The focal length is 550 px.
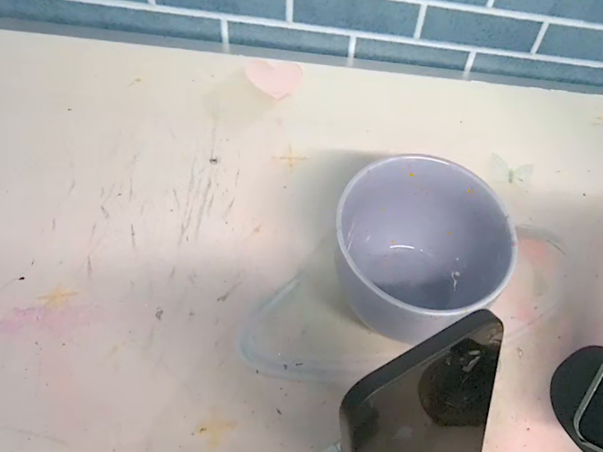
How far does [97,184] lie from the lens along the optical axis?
453mm

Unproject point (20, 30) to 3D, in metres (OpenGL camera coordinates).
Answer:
(-0.250, 0.163, -0.584)

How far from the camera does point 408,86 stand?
1.765 feet

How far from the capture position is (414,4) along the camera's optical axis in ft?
1.772

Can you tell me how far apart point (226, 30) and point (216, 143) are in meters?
0.151

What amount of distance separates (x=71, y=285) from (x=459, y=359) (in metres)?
0.294

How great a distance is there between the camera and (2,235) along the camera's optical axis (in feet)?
1.393

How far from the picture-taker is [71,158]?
0.468m

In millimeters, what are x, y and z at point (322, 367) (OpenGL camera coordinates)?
(17, -91, -370)

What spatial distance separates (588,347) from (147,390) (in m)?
0.311

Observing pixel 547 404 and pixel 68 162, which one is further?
pixel 68 162

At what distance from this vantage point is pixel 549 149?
501mm

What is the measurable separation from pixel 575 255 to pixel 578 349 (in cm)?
8.4

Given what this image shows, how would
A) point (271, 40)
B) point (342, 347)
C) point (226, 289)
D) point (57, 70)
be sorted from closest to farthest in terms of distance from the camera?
1. point (342, 347)
2. point (226, 289)
3. point (57, 70)
4. point (271, 40)

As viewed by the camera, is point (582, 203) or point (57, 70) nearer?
point (582, 203)

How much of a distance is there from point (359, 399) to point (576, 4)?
1.624 feet

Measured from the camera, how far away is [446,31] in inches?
22.02

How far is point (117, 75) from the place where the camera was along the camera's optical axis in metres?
0.524

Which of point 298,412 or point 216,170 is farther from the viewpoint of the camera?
point 216,170

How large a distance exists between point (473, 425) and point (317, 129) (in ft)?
1.043

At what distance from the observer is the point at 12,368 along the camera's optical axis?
36.8 centimetres

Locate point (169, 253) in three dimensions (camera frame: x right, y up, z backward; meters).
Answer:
(-0.091, -0.021, -0.420)

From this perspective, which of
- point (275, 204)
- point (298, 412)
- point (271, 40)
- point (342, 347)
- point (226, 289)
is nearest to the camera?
point (298, 412)
